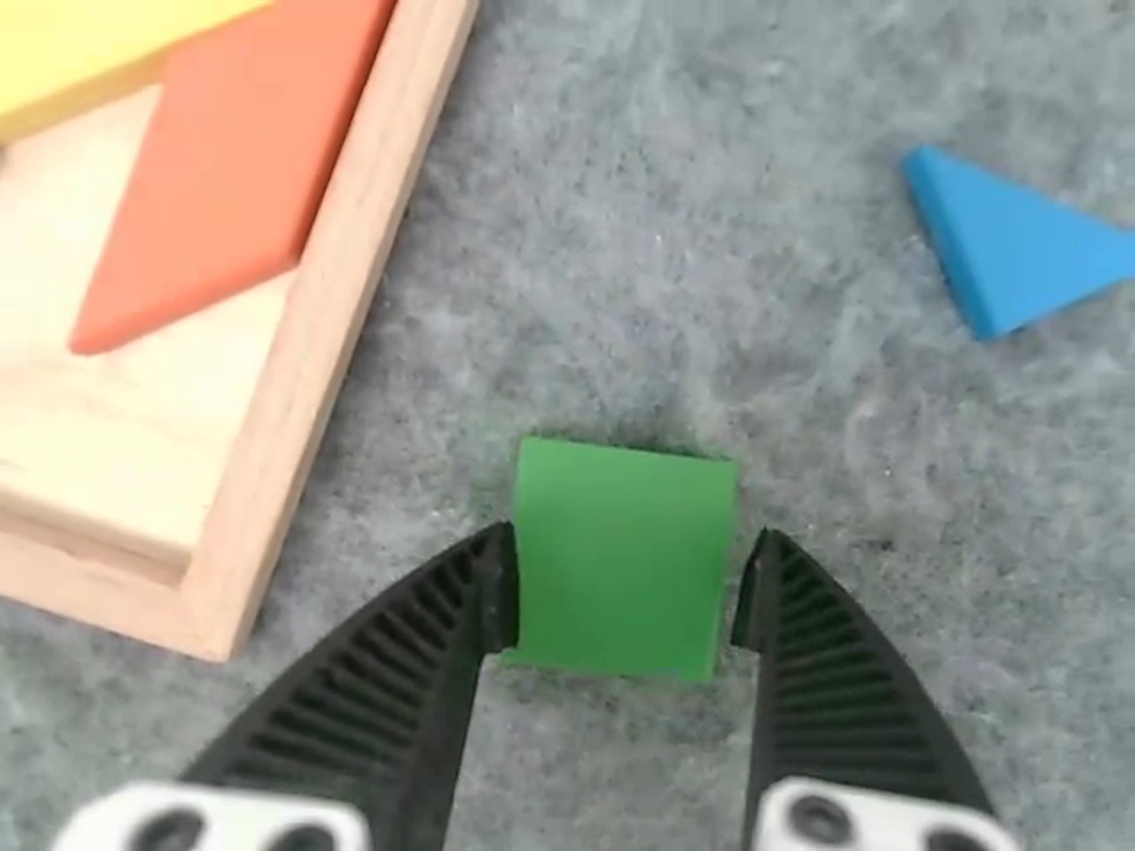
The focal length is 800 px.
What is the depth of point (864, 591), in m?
0.145
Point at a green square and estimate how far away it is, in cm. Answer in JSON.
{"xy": [619, 557], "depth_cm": 13.2}
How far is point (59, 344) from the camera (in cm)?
13.3
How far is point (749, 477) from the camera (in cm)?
14.3
